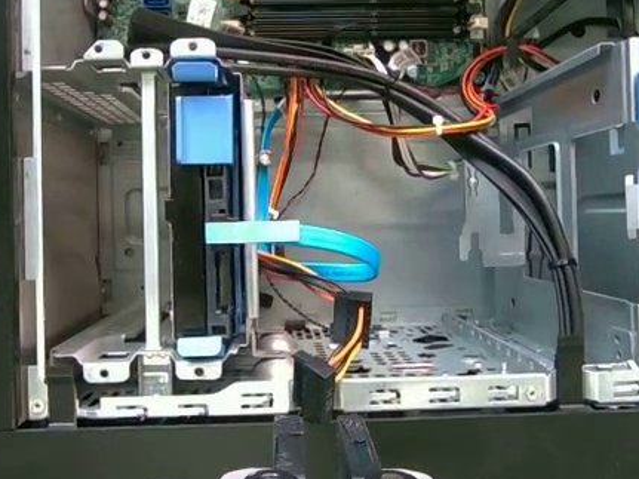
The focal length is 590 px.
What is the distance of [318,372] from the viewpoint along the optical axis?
198mm

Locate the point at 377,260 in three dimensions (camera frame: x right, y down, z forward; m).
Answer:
(0.023, 0.008, 0.240)

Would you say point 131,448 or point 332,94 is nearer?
point 131,448

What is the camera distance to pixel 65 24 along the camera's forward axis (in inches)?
11.98

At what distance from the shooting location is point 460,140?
0.29 m

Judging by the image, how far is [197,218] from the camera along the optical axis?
226 millimetres

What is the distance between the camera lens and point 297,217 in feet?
1.26

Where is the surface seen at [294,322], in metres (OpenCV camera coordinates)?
(-0.017, 0.053, 0.381)

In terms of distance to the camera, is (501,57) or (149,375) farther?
(501,57)

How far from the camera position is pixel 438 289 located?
0.39 m

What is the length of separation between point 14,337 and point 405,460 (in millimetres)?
146

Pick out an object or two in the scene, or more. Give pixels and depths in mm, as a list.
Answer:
- disk (186, 276): 226 mm

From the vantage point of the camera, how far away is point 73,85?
24.5 centimetres

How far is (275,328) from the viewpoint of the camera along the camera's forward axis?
376mm

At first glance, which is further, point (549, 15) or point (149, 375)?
point (549, 15)

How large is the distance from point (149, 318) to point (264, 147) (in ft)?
0.40

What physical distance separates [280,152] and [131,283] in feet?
0.42

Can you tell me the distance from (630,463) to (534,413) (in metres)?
0.04
